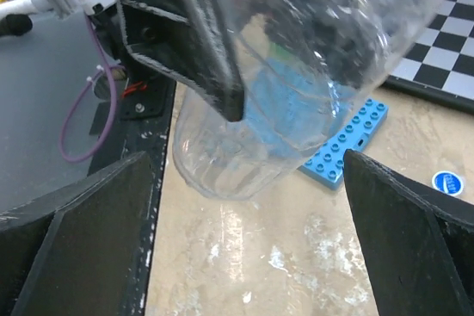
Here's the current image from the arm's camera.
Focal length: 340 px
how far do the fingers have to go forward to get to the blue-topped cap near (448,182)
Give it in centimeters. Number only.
8.7

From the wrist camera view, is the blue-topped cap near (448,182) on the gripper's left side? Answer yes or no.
no

